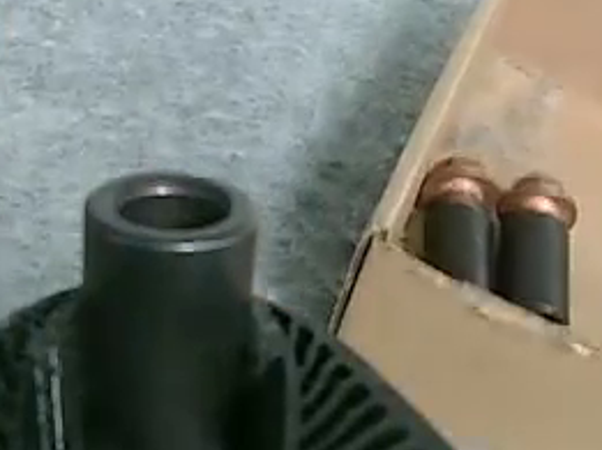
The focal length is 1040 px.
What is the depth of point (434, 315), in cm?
20.9
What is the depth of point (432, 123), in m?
0.232
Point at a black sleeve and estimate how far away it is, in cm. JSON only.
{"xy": [167, 264], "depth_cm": 10.3}
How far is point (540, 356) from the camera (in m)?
0.203
